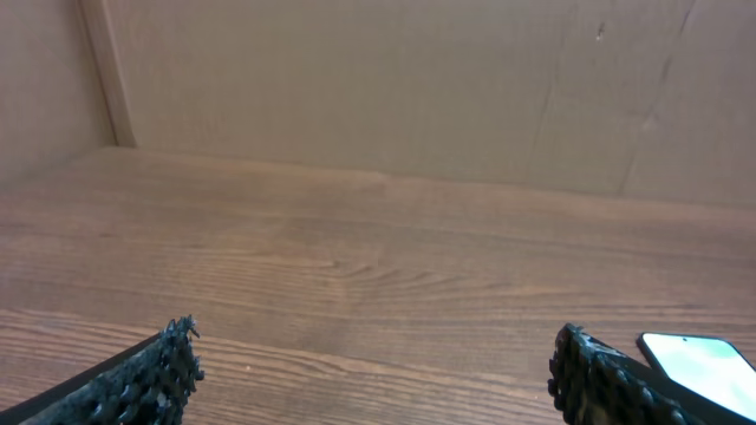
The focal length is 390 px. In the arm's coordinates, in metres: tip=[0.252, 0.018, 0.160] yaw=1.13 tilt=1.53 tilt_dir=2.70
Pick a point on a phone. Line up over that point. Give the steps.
Phone: pixel (702, 361)
Spot straight below the gripper: below the picture
Gap right in the picture ≈ 0.269 m
Gap up in the picture ≈ 0.144 m
Picture right, in the arm's axes = (cos(yaw), sin(yaw)) = (cos(1.13), sin(1.13)) = (0.427, 0.904)
Picture up, in the arm's axes = (-sin(yaw), cos(yaw)) = (-0.904, 0.427)
Move = gap right * picture right + gap up * picture up = 0.269 * (0.427, 0.904) + 0.144 * (-0.904, 0.427) = (-0.015, 0.305) m
Target = tip + move = (0.252, 0.018) + (-0.015, 0.305) = (0.237, 0.323) m
Length of the move = sqrt((-0.015)^2 + 0.305^2) = 0.305 m
Lined up before moving (within 0.02 m)? 0.305 >= 0.02, so no
